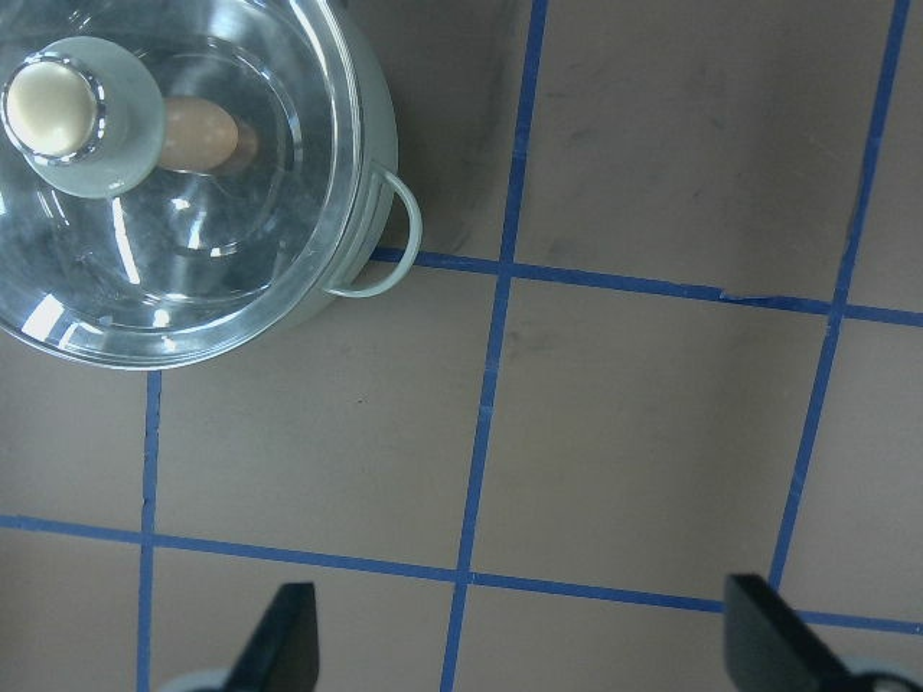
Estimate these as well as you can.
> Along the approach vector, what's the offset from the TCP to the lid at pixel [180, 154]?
I'd say 22.1 centimeters.
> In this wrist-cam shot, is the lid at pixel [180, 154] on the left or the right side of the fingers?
Easy: left.
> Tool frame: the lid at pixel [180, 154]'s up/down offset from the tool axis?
Nudge it 14.4 centimeters up.
